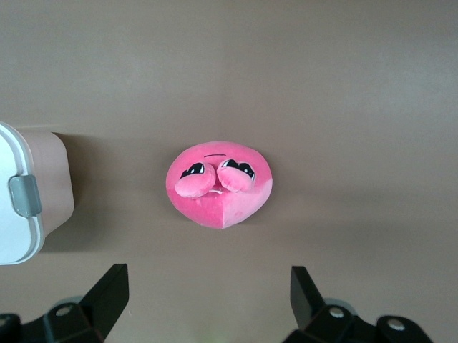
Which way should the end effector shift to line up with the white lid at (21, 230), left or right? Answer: Left
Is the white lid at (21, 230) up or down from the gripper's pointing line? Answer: Down
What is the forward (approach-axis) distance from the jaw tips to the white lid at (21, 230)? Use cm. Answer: About 26.4 cm
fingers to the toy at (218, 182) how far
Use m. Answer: About 0.243 m
